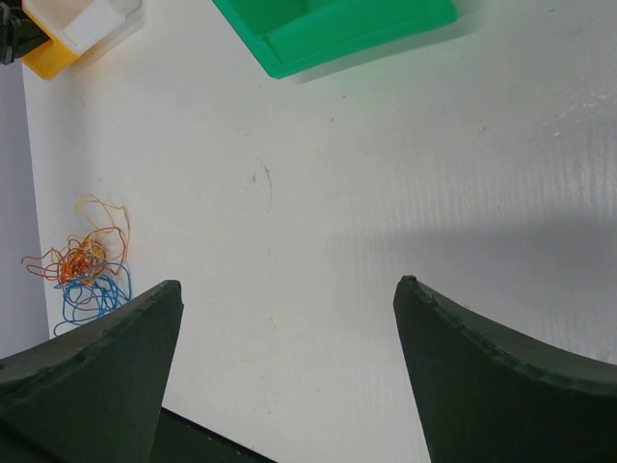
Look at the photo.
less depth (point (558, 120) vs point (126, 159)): point (558, 120)
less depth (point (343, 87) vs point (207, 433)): point (343, 87)
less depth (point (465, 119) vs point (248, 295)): point (465, 119)
